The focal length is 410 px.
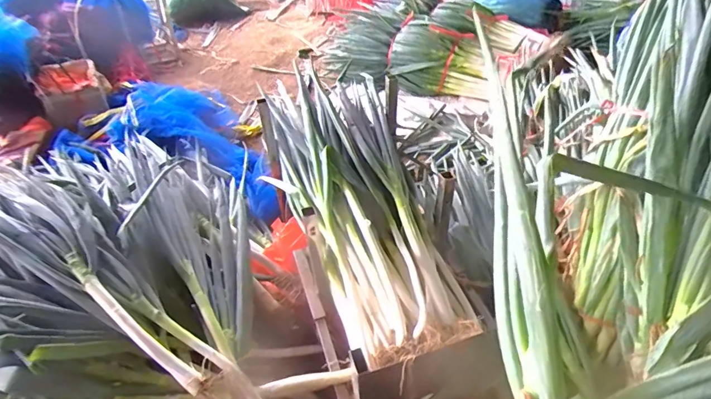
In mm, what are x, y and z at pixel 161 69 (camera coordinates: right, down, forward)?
(-968, -646, 2042)

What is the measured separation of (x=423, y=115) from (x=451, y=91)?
9.55 inches

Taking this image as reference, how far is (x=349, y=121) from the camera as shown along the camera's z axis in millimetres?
1019

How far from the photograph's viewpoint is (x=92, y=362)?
2.410 feet

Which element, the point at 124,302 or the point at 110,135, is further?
the point at 110,135

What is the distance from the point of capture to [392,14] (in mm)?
1875

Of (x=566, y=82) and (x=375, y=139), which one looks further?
(x=566, y=82)

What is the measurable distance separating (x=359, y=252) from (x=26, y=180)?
3.139ft

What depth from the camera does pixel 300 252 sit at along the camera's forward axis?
966mm

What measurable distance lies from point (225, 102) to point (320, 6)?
912 mm

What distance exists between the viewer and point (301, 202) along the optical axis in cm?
87.5

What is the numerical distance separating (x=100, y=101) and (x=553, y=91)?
6.415ft

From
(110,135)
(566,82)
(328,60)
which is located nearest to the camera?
(566,82)

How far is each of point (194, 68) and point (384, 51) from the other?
1052 millimetres

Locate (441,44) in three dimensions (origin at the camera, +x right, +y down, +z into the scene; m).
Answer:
(0.353, -0.636, 1.680)

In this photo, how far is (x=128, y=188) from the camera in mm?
1127

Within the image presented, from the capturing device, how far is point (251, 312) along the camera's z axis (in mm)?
903

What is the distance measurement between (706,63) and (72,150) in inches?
71.83

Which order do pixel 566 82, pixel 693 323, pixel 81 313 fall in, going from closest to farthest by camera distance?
pixel 693 323 → pixel 81 313 → pixel 566 82

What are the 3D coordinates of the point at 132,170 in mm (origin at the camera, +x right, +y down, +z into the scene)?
(-622, -80, 1144)

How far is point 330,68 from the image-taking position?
6.634 ft

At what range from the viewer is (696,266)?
591mm

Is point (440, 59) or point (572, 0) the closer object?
point (440, 59)
